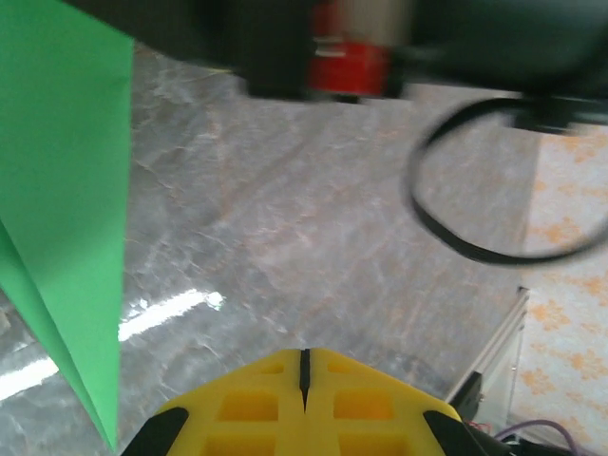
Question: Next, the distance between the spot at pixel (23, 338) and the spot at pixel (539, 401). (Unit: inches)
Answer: 32

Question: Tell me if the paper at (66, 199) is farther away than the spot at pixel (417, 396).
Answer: Yes.

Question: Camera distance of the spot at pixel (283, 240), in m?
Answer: 0.18

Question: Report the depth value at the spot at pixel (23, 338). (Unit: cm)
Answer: 11

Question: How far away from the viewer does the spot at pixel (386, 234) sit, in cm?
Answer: 25

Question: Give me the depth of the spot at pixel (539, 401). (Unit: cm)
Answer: 66

